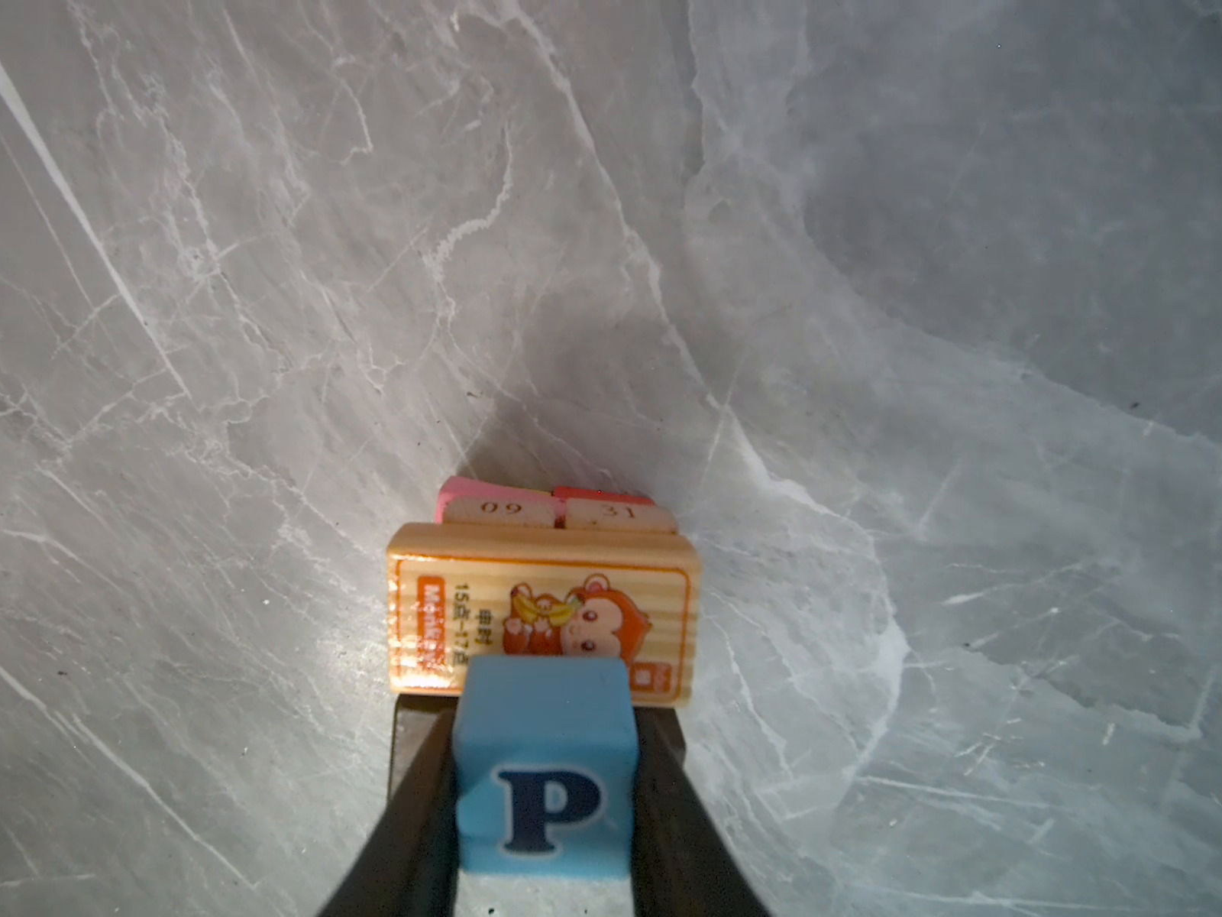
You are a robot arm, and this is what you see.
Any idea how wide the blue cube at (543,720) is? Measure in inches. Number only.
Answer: 1.1
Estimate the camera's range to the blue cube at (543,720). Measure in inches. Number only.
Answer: 3.2
